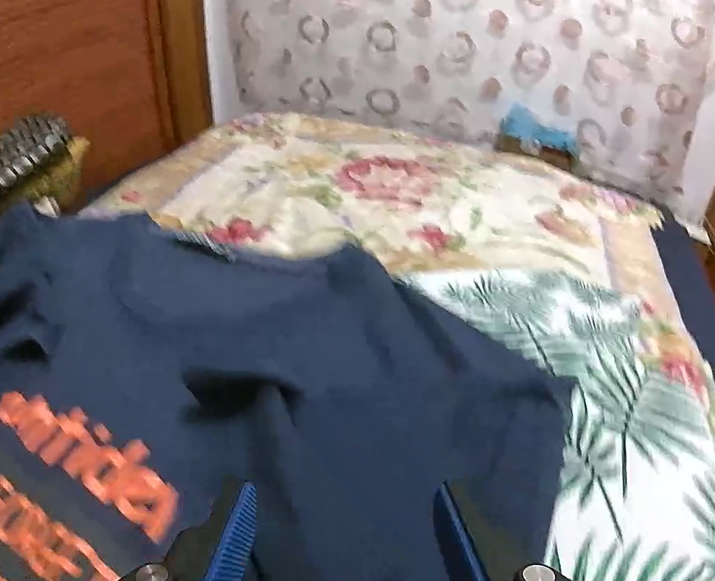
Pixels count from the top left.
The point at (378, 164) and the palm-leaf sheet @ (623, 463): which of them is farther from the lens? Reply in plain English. The point at (378, 164), it's more distant.
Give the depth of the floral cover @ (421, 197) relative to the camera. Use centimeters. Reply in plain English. It's roughly 92.2 cm from the lens.
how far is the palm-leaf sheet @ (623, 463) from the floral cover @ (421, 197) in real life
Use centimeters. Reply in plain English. My estimate is 79.8 cm.
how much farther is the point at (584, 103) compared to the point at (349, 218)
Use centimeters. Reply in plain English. Estimated 71.0 cm.
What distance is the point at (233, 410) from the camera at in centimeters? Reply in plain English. Maybe 18.9 cm.
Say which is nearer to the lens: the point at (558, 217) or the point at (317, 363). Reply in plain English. Pretty sure it's the point at (317, 363).
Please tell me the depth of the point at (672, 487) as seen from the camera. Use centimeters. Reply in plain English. Somewhere near 16.1 cm.
